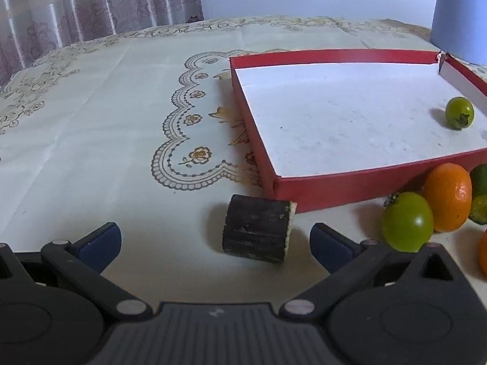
Verify: width of the dark cut chunk at (257, 234) > 6 centimeters?
Answer: no
depth of the red tray at (358, 181)
[cm]
Answer: ~15.2 centimeters
Give me the depth of the dark cut chunk at (257, 234). [cm]
Answer: ~13.5 centimeters
